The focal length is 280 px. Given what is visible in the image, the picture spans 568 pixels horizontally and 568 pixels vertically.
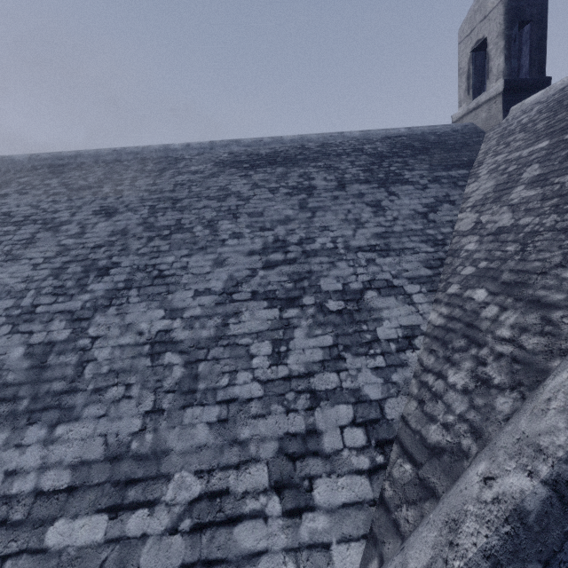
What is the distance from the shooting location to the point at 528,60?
286 inches

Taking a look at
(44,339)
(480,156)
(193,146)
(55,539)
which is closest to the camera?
(55,539)

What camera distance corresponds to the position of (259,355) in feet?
12.3

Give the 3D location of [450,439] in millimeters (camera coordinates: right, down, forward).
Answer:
(1540, 1442, 2629)

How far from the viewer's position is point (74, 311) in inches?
166

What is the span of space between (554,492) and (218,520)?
8.74 ft

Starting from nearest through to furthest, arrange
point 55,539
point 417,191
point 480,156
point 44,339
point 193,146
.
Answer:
point 55,539 < point 44,339 < point 417,191 < point 480,156 < point 193,146

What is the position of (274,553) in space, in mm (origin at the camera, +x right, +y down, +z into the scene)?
(-84, 2432, 2564)

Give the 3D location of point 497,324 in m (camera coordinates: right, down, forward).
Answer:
(2.31, 0.44, 3.08)

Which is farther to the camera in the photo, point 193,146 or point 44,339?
point 193,146

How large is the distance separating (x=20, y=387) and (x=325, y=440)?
12.3 feet

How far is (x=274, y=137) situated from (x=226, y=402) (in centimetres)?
692

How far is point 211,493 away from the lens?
2840mm

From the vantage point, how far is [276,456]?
303cm

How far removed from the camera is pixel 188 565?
8.27 ft

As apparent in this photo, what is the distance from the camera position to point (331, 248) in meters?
4.97

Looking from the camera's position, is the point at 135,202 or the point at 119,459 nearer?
the point at 119,459

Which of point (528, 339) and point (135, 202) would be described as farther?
point (135, 202)

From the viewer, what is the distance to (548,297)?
111 inches

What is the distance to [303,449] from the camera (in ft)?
10.1

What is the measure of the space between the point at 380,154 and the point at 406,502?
6.98 meters

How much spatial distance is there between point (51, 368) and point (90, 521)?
1.90 metres

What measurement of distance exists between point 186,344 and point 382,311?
2.80 metres
